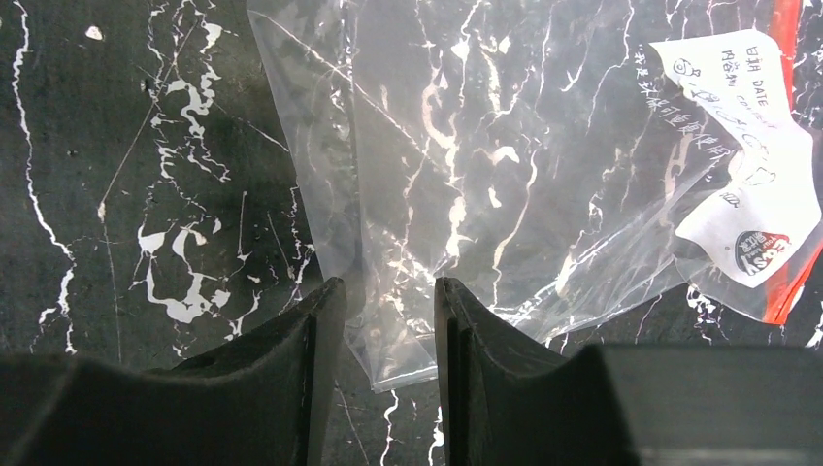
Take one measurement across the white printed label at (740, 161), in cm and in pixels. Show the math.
Physical size ~ 12.2 cm
Edges: (724, 34), (756, 286)
Apparent size = sqrt((756 - 724)**2 + (286 - 34)**2) = 254 px
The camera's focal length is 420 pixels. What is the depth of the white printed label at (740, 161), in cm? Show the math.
Distance = focal length * physical size / apparent size = 420 * 12.2 / 254 = 20.2 cm
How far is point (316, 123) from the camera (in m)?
0.17
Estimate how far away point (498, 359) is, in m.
0.08
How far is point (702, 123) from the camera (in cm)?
22.2
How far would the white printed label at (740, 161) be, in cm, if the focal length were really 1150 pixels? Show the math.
Distance = focal length * physical size / apparent size = 1150 * 12.2 / 254 = 55.2 cm
